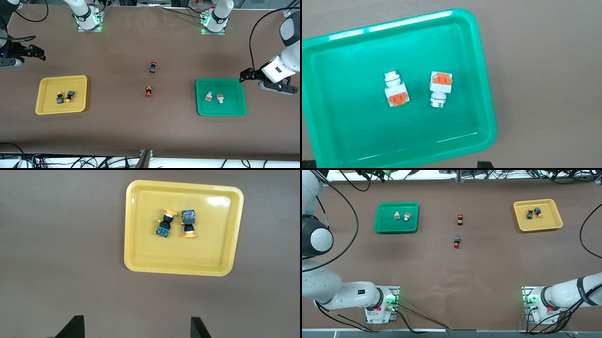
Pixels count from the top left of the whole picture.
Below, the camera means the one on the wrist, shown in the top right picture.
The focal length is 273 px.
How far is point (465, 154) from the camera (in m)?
0.49
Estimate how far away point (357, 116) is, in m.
0.51
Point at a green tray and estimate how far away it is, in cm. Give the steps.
Location: (343, 104)
Endpoints: (304, 115), (487, 76)
Size in pixels = √((487 − 304)² + (115 − 76)²) = 187 px
Actual size ≈ 32.9 cm
Distance = focal length × actual size ÷ size in pixels = 273 × 32.9 ÷ 187 = 48.0 cm
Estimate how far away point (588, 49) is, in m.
0.53
